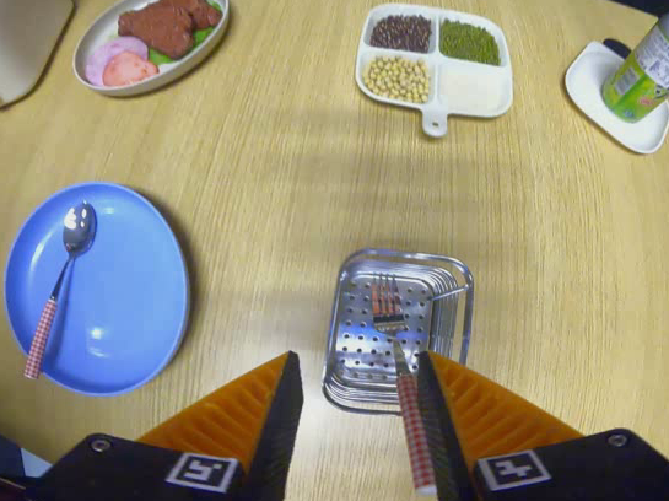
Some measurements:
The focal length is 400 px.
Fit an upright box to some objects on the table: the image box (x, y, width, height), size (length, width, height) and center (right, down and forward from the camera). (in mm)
blue plate: [4, 182, 185, 213]; [212, 205, 19]; [-216, 52, 303] mm
white divided tray: [355, 4, 158, 134]; [162, 150, 20]; [94, -183, 345] mm

